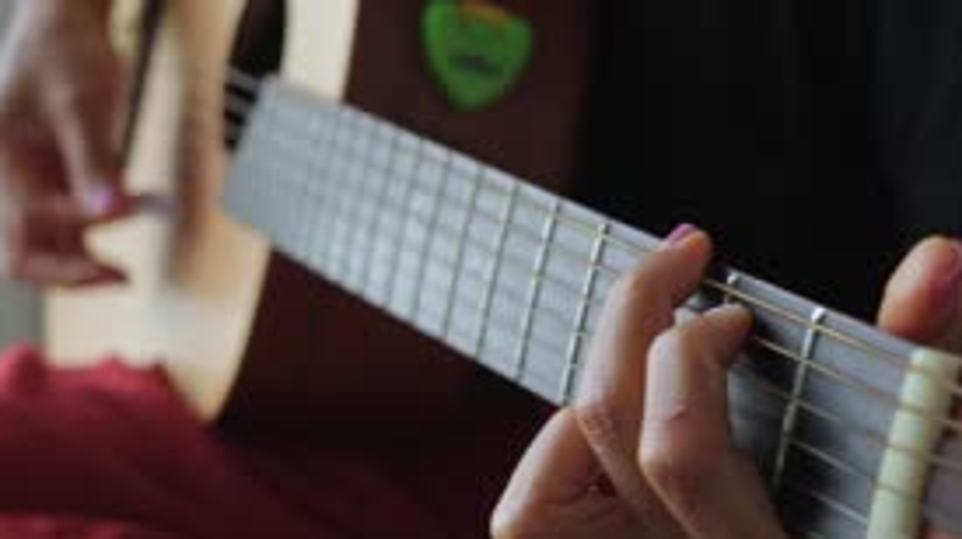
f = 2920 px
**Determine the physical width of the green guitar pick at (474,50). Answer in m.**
About 0.027m across.

